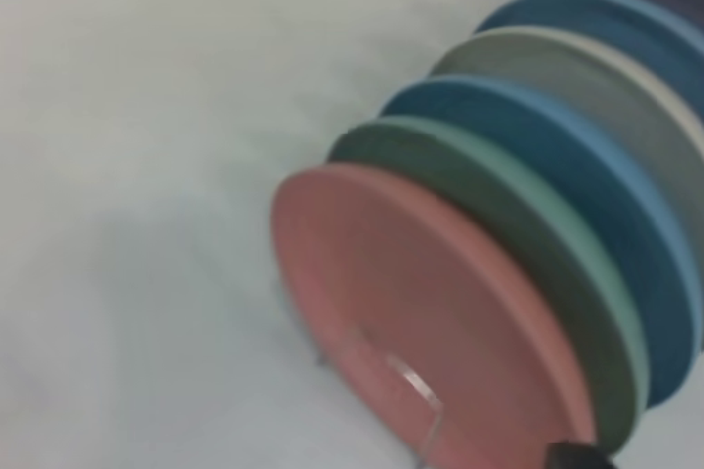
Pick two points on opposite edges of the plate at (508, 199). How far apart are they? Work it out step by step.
True size ≈ 15.9 cm
Opposite edges: (391, 118), (648, 392)
Size in pixels = √((648 - 391)² + (392 - 118)²) = 376 px
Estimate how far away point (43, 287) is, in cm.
49.3
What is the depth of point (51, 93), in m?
0.537
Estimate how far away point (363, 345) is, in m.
0.445
